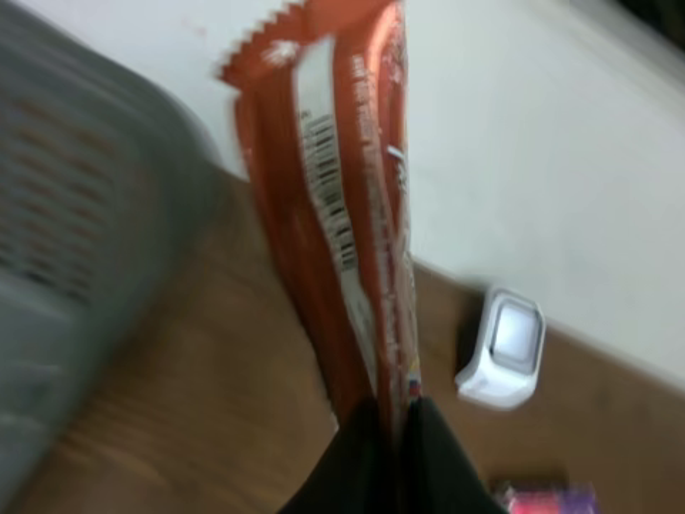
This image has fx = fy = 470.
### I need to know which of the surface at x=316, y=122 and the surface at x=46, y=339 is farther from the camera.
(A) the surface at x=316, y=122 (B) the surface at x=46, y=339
B

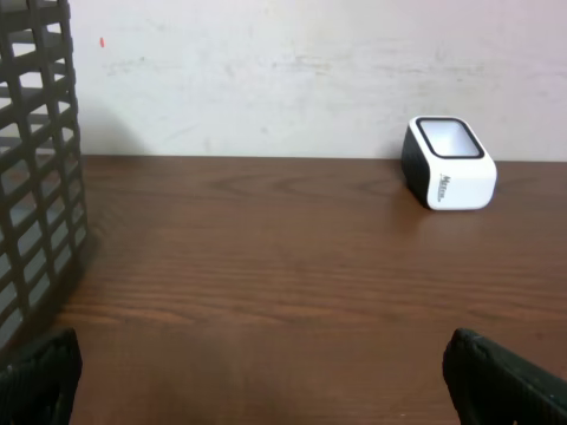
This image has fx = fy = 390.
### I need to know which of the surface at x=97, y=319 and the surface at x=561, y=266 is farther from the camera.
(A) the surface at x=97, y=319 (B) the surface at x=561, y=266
B

